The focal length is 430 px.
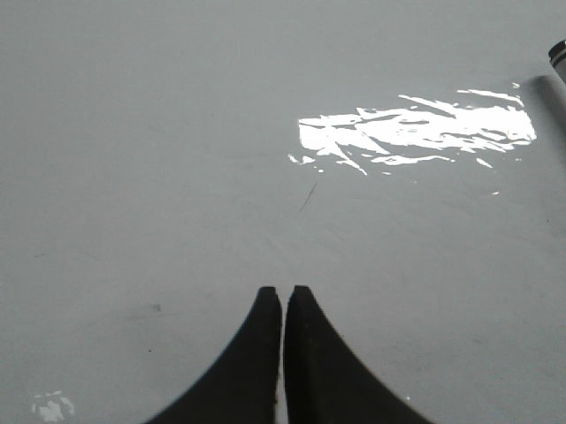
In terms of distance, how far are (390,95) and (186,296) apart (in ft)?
0.482

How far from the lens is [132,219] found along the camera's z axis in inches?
8.15

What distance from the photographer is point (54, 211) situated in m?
0.208

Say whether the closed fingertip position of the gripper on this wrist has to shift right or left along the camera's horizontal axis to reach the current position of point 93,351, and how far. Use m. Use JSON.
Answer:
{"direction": "left", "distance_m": 0.079}

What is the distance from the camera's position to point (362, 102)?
0.768 feet

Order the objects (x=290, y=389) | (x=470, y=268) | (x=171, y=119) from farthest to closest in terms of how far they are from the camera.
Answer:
(x=171, y=119) > (x=470, y=268) > (x=290, y=389)

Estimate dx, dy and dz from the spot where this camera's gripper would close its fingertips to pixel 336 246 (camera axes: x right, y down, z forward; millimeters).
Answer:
(25, -9, 87)

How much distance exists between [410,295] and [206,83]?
0.494 ft

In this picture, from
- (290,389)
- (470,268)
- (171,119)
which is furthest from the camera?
(171,119)

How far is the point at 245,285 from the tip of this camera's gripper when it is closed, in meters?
0.081

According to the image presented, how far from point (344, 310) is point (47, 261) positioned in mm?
135

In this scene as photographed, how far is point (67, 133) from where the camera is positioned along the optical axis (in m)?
0.225

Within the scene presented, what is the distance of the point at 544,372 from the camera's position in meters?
0.180

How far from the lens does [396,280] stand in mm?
197

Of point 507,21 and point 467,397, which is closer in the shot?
point 467,397

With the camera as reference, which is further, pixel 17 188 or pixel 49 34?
pixel 49 34

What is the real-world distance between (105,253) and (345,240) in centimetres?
11.0

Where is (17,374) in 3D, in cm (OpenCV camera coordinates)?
(-10.9, 7.4, 18.0)

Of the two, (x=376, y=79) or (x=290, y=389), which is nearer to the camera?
(x=290, y=389)

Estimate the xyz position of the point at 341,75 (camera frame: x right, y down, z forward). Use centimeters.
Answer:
(3.2, -6.5, 24.0)

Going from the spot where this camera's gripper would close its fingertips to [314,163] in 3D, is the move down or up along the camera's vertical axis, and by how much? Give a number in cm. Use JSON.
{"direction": "up", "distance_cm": 4.8}

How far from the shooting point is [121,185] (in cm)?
21.4

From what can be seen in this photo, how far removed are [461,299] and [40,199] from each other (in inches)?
7.90

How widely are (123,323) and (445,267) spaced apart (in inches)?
5.68

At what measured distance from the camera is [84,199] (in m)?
0.211

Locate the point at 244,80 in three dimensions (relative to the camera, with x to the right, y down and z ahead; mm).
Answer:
(-21, -62, 239)

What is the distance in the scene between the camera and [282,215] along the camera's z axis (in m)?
0.209
